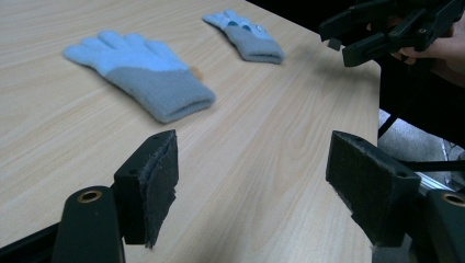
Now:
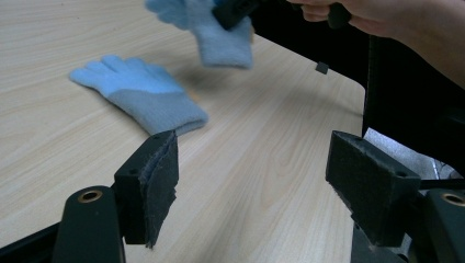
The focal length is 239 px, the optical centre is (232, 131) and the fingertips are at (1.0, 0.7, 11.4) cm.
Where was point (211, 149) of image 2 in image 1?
[219, 131]
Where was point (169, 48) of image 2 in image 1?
[171, 24]
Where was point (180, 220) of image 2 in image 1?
[187, 209]
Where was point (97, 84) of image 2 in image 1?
[93, 62]
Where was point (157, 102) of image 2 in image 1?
[159, 81]
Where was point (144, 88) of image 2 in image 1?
[145, 65]
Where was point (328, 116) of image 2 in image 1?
[343, 95]
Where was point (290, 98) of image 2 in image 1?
[302, 75]
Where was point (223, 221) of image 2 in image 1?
[234, 209]
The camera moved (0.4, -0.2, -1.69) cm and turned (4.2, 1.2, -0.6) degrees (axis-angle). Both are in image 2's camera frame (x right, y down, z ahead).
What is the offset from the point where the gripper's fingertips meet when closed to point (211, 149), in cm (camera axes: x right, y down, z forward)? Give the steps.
In image 1: (219, 131)
Lens distortion: small
Corrected for the turn = (219, 131) rotated by (-4.2, -1.2, 0.6) degrees = (214, 148)
Disparity in x = 214 - 211 = 3 px, too small to triangulate
Depth ~ 20.8 cm
Right of the camera = (x - centre x) * depth / focal length = (211 - 232) * 20.8 / 239 = -1.8 cm
Down from the camera = (y - centre y) * depth / focal length = (149 - 131) * 20.8 / 239 = 1.6 cm
Offset = (right, down, depth) - fingertips = (-1.8, 1.6, 20.8) - (1.0, 0.7, 11.4) = (-2.8, 0.9, 9.4) cm
Would closing now pinch that exact spot? no
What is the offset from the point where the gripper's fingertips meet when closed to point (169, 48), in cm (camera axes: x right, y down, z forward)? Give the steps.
In image 1: (171, 24)
Lens distortion: small
Corrected for the turn = (171, 24) rotated by (-4.2, -1.2, 0.6) degrees = (169, 43)
Disparity in y = 43 - 48 = -5 px, too small to triangulate
Depth ~ 32.7 cm
Right of the camera = (x - centre x) * depth / focal length = (169 - 232) * 32.7 / 239 = -8.6 cm
Down from the camera = (y - centre y) * depth / focal length = (48 - 131) * 32.7 / 239 = -11.4 cm
Offset = (right, down, depth) - fingertips = (-8.6, -11.4, 32.7) - (1.0, 0.7, 11.4) = (-9.6, -12.1, 21.3) cm
Would closing now pinch that exact spot? no
